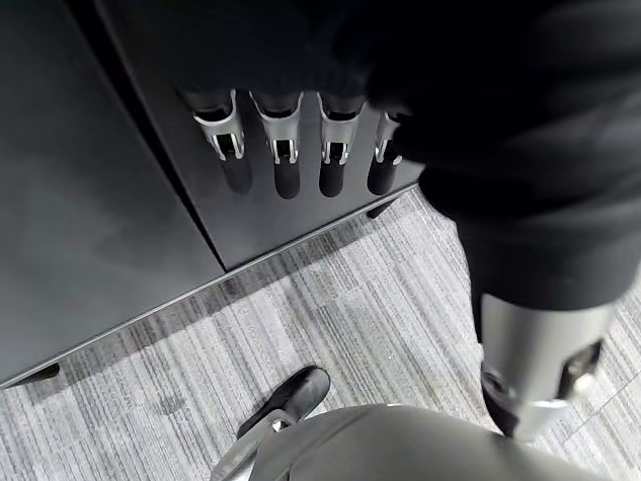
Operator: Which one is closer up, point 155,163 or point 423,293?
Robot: point 155,163
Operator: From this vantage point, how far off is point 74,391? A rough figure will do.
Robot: 512 mm
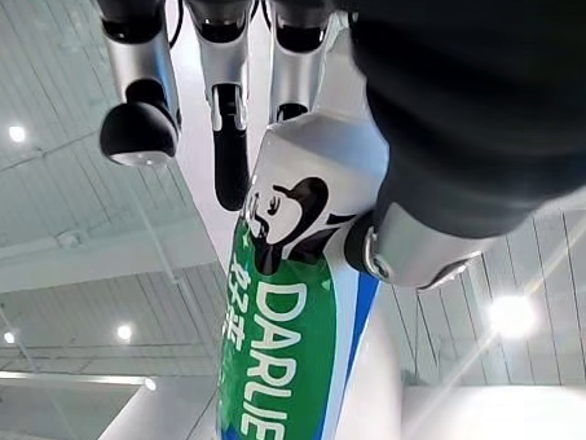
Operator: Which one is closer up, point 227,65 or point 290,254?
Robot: point 290,254
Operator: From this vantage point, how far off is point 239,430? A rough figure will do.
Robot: 150 mm
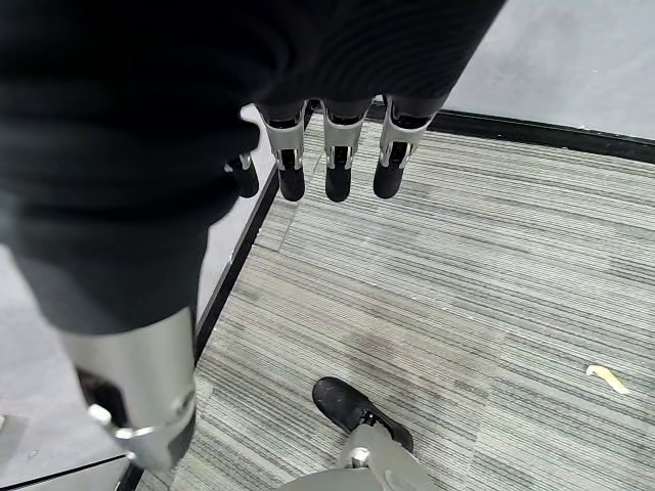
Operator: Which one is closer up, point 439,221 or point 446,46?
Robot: point 446,46
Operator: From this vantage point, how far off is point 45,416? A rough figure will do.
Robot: 450 mm
